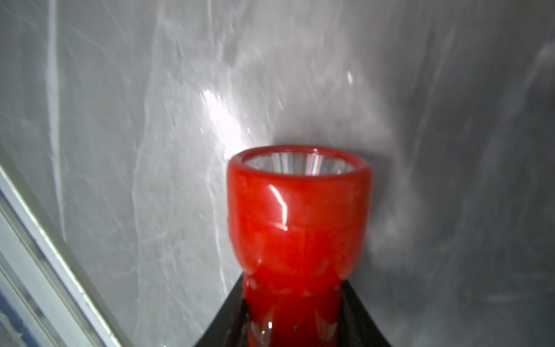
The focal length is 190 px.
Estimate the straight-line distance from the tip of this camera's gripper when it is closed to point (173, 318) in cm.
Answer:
6.8

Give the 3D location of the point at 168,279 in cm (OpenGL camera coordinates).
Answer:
(-6.2, -5.4, -10.1)

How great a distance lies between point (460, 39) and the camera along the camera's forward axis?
65mm

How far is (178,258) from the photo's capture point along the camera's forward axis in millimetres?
98

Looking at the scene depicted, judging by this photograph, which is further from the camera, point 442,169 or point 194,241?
point 194,241

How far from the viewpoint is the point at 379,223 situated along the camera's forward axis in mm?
81

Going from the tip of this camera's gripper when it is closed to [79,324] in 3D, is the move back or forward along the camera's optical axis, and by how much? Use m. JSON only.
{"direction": "forward", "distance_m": 0.021}

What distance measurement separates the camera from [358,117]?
0.074m

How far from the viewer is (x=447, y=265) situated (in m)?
0.081

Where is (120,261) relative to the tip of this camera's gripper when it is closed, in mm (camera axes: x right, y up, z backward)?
(-89, 5, -8)

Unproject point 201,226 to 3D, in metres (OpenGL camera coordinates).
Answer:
(-0.040, -0.026, -0.092)

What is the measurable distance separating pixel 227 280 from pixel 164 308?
4.3 cm

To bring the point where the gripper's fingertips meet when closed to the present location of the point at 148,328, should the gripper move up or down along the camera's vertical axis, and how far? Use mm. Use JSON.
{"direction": "down", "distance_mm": 34}

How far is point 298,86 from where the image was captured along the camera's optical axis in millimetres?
74

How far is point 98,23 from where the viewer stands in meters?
0.079

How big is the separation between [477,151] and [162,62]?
0.126 meters

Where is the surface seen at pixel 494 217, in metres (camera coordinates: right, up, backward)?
(0.080, -0.018, -0.075)

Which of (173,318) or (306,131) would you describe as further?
(173,318)

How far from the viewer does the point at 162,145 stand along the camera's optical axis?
0.284 ft

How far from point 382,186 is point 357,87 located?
37 millimetres

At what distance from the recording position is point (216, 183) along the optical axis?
8.7cm

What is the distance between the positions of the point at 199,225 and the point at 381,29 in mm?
105

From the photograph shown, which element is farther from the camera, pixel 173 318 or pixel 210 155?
pixel 173 318

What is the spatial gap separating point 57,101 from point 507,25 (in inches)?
6.99
